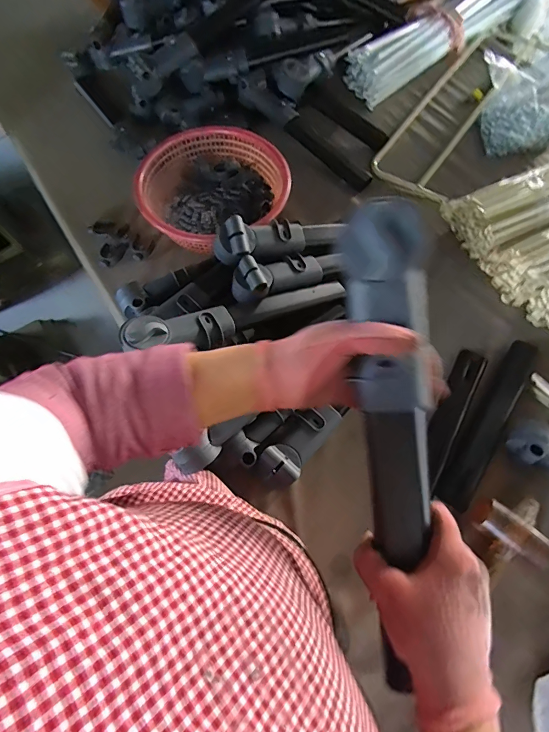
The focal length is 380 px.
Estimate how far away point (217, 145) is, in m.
0.762
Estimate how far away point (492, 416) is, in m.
0.636
